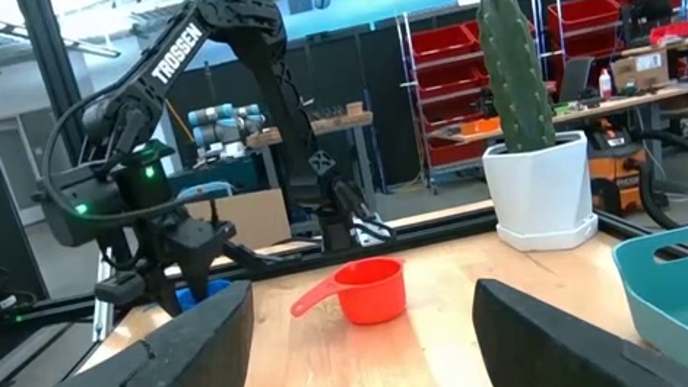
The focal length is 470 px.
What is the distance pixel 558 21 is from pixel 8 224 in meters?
4.344

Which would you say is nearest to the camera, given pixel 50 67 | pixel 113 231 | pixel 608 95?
pixel 113 231

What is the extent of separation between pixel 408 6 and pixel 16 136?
3.851 metres

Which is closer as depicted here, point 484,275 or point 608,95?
point 484,275

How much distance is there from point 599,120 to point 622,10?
1.245 metres

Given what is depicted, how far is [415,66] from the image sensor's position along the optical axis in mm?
4109

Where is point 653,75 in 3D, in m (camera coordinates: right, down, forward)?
(1.968, -0.750, 3.163)

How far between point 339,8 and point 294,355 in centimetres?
456.9

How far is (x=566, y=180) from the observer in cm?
61.6

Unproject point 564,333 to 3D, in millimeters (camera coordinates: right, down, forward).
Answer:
(36, 23, 78)

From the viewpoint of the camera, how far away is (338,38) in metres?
4.260

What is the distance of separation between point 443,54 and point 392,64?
0.445 meters

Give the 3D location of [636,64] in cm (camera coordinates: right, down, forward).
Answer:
(186.0, -81.7, 316.7)

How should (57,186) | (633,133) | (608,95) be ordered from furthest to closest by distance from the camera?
(608,95)
(633,133)
(57,186)

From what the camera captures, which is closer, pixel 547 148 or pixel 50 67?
pixel 547 148

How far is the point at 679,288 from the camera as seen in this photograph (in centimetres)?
42.9

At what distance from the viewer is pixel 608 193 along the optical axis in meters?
0.734

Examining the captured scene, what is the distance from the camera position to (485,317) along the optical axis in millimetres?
100

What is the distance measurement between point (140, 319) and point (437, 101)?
12.326ft

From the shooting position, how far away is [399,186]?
4410 millimetres

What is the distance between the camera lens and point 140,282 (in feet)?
1.626

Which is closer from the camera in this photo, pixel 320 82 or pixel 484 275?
pixel 484 275

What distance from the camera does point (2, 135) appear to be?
419.9 centimetres
